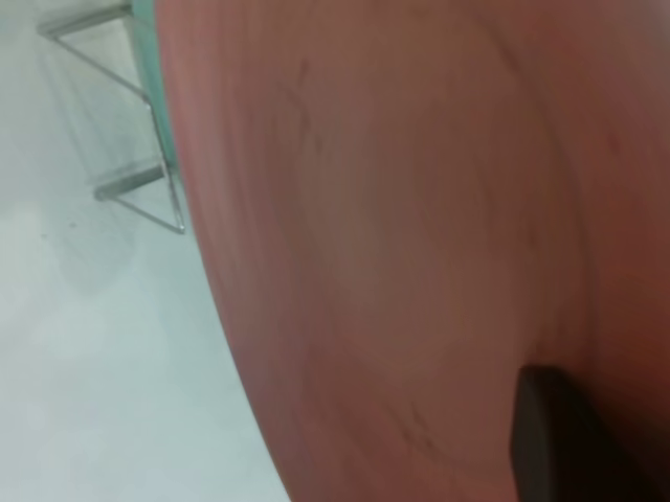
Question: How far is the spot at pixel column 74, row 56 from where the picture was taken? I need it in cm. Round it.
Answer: 31 cm from the camera.

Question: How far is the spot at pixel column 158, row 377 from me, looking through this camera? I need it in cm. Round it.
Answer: 41 cm from the camera.

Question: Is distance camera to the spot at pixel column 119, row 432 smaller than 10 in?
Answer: no

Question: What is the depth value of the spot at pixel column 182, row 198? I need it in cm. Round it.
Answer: The camera is 37 cm from the spot at pixel column 182, row 198.

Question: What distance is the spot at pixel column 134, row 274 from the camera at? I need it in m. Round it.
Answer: About 0.37 m from the camera.

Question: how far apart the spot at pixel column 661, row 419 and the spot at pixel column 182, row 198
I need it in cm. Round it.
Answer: About 31 cm.

